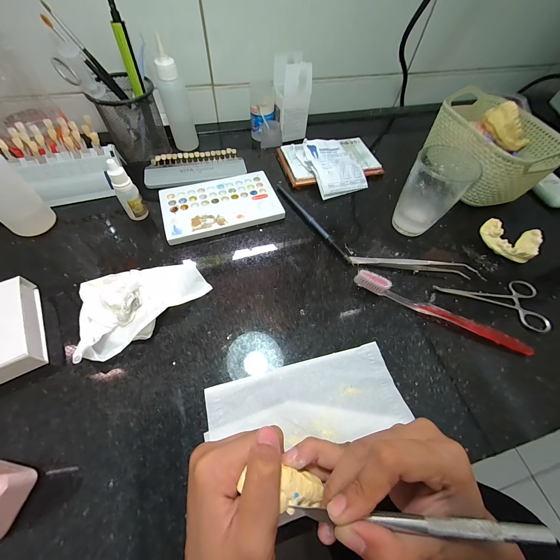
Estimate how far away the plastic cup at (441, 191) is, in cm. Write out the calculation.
Edge pixels: (468, 154), (396, 231)
Physical span across the view ≈ 13.1 cm
Span in pixels = √((468 - 396)² + (231 - 154)²) = 105 px
Focal length ≈ 250 px
Distance from the camera = focal length × physical span / span in pixels = 250 × 13.1 / 105 = 31.2 cm
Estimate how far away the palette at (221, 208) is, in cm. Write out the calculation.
Edge pixels: (162, 219), (277, 196)
Physical span across the view ≈ 16.1 cm
Span in pixels = √((277 - 162)² + (219 - 196)²) = 117 px
Distance from the camera = focal length × physical span / span in pixels = 250 × 16.1 / 117 = 34.4 cm
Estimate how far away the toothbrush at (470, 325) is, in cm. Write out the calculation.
Edge pixels: (356, 275), (530, 355)
Physical span across the view ≈ 20.3 cm
Span in pixels = √((530 - 356)² + (355 - 275)²) = 192 px
Distance from the camera = focal length × physical span / span in pixels = 250 × 20.3 / 192 = 26.4 cm
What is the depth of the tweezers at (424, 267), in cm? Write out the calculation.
Edge pixels: (348, 257), (480, 273)
Physical span across the view ≈ 16.2 cm
Span in pixels = √((480 - 348)² + (273 - 257)²) = 133 px
Distance from the camera = focal length × physical span / span in pixels = 250 × 16.2 / 133 = 30.5 cm
